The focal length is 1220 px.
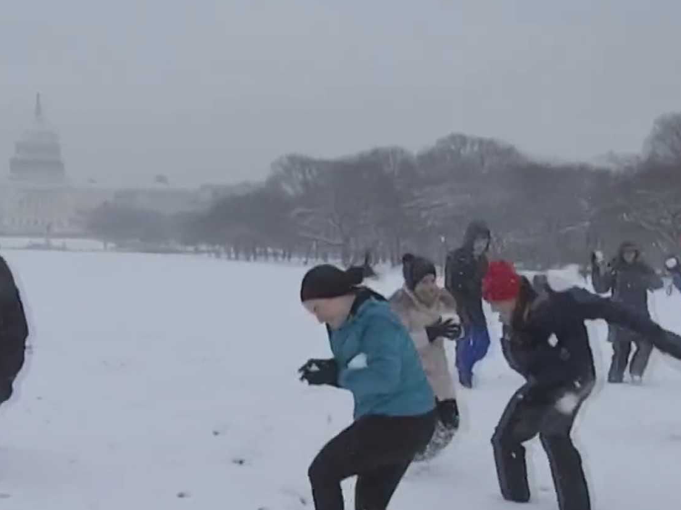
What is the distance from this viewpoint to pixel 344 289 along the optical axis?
5600 mm

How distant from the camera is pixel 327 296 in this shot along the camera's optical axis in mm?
5556

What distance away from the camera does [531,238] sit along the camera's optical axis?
71527 mm

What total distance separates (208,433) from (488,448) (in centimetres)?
222

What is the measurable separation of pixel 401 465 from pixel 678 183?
186ft

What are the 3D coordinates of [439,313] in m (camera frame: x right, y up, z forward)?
(0.69, -0.41, 8.53)

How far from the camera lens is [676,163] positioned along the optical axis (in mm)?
64450

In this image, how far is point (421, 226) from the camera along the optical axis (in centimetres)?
7980

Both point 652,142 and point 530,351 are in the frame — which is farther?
point 652,142

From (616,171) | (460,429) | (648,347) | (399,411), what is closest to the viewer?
(399,411)

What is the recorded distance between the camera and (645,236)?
64.0 metres

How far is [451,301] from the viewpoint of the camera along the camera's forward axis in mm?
8693

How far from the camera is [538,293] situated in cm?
675

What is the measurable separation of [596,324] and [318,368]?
14.9 metres

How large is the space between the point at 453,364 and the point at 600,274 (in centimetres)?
360

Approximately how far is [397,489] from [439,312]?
1.37m

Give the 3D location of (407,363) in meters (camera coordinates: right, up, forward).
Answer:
(0.31, -0.51, 5.69)

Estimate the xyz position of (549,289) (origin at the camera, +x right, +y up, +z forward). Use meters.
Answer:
(1.15, -0.19, 6.70)

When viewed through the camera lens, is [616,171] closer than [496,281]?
No

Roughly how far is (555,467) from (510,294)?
103 cm

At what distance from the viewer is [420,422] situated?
572 cm

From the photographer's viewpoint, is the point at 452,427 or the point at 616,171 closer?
the point at 452,427

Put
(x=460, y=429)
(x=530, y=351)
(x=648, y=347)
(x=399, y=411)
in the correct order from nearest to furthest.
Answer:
(x=399, y=411) → (x=530, y=351) → (x=460, y=429) → (x=648, y=347)
